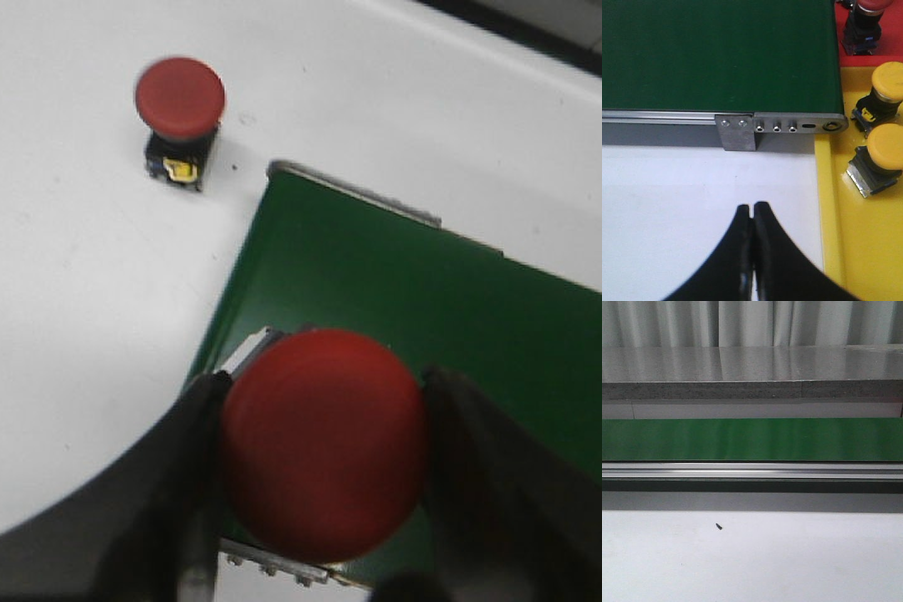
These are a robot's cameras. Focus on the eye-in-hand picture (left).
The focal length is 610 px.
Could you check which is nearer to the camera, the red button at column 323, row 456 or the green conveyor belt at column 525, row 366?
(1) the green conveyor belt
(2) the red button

(2) the red button

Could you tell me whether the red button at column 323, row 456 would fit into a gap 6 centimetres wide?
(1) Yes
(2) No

(1) Yes

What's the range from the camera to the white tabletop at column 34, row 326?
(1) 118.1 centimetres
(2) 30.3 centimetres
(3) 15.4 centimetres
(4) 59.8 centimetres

(2) 30.3 centimetres

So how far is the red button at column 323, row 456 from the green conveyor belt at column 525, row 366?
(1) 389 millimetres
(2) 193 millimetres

(2) 193 millimetres

